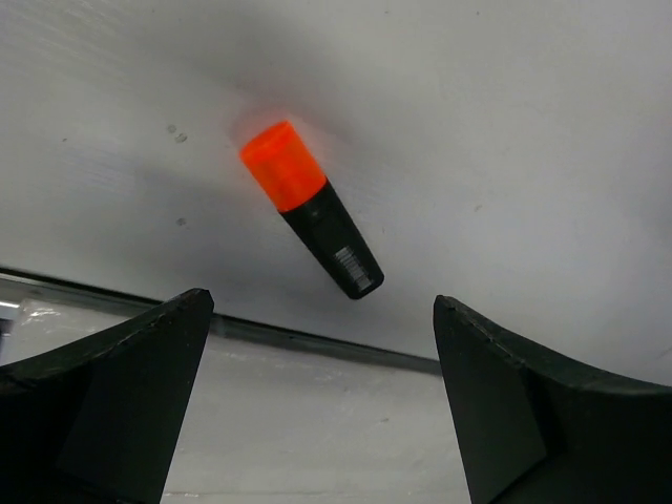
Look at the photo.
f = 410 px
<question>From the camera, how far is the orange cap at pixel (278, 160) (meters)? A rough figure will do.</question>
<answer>0.18 meters</answer>
